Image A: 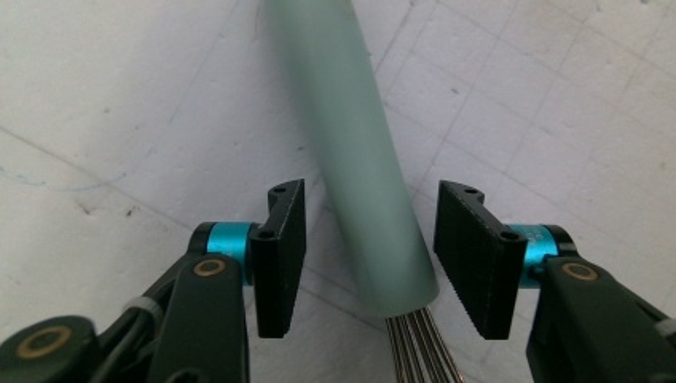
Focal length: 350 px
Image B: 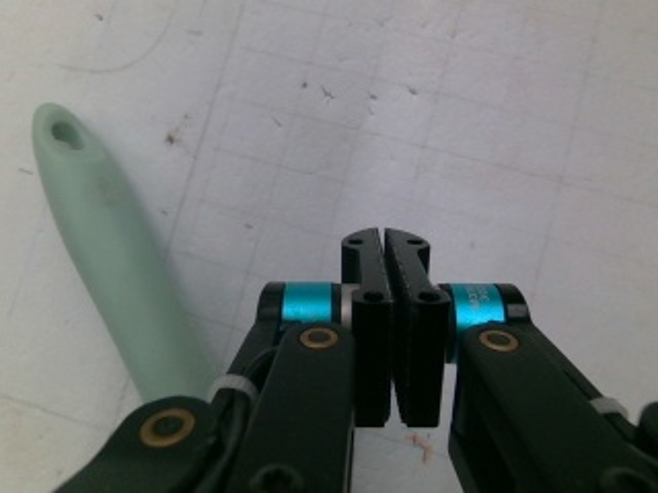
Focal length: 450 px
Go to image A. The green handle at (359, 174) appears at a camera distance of 9.6 cm.
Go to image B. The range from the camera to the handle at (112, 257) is 14.2 cm.
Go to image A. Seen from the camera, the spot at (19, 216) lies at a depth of 10.8 cm.
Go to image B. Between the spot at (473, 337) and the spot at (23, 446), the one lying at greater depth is the spot at (23, 446).
